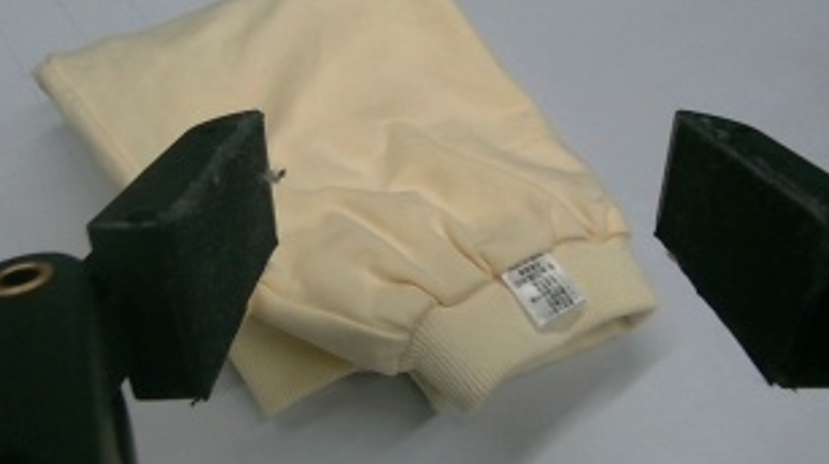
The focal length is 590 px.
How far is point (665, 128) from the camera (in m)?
0.288
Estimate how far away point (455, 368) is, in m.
0.164
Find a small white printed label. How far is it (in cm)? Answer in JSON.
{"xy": [546, 287], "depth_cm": 18.2}
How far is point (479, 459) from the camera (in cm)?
18.4
